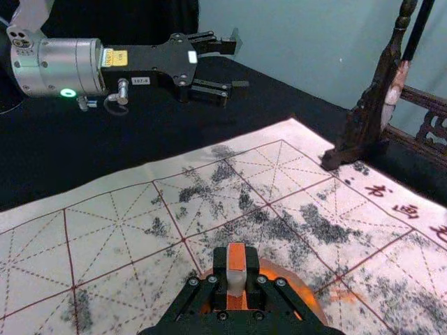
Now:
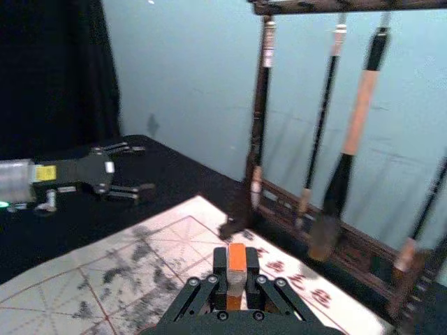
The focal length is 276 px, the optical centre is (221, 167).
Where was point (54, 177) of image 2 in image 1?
[126, 63]
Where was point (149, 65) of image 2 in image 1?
out of view
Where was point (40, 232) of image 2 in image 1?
[114, 141]
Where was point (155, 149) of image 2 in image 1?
[237, 69]
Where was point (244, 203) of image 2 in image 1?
[364, 124]
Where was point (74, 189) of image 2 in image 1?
[149, 81]
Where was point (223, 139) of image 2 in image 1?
[329, 49]
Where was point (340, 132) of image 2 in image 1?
out of view
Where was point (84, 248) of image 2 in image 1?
[158, 161]
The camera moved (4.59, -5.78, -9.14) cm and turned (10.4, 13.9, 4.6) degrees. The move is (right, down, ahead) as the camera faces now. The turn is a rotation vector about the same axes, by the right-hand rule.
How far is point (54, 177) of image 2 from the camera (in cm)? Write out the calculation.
Match in image 1: (126, 63)
Lens distortion: small
Corrected for the turn = (126, 63) rotated by (-10.4, -13.9, -4.6) degrees = (43, 119)
Parallax in y = 119 - 177 = -58 px
Pixels from centre = 119 - 167 = -48 px
Depth = (focal length · move down - pixels from centre · move ahead) / parallax = (276 · (-5.78) - (-48) · (-9.14)) / (-58) = (-1595.28 - 438.72) / (-58) = -2034 / (-58) = 35.1 cm
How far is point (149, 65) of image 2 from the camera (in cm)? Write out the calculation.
Match in image 1: out of view, so can't triangulate
Depth by eye ≈ 76.1 cm
